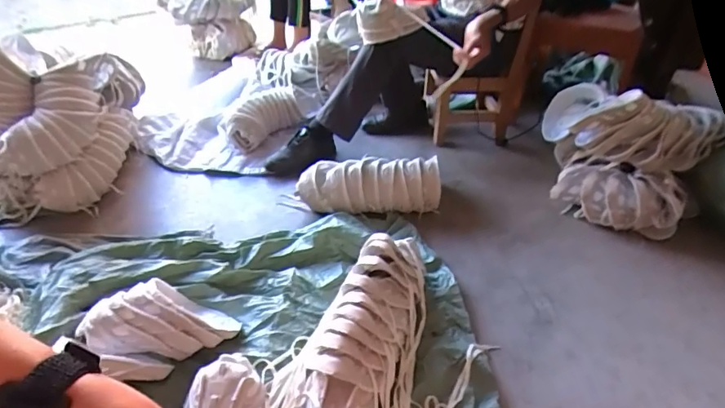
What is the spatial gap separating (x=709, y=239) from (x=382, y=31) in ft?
3.439

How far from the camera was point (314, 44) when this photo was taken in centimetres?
177.5

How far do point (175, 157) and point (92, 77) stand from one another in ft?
1.080

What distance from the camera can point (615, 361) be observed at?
100.7 cm

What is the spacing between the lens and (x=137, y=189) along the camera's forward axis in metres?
1.420

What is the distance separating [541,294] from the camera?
1130 millimetres

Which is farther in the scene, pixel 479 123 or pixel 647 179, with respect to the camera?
pixel 479 123

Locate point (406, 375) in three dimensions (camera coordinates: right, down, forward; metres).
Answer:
(0.091, 0.350, 0.952)

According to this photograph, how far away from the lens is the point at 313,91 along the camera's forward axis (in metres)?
1.859

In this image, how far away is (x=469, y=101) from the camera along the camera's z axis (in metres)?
1.794

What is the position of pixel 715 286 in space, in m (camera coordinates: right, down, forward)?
(0.873, 0.205, 1.155)

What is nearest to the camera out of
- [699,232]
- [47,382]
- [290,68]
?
[47,382]

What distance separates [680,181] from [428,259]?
2.290 feet

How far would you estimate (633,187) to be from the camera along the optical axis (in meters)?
1.223

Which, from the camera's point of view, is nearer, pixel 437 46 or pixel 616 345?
pixel 616 345

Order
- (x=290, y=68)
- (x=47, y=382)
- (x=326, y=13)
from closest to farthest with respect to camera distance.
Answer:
(x=47, y=382), (x=290, y=68), (x=326, y=13)

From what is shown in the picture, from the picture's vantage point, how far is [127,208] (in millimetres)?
1364

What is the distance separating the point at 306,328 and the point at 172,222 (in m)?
0.576

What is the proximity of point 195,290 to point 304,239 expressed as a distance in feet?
0.961

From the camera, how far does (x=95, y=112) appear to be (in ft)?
4.165

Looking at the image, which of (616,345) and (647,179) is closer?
(616,345)

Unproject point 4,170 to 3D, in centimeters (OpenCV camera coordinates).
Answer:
(-91.8, -8.5, 119.8)

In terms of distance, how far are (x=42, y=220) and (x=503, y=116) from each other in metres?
1.450
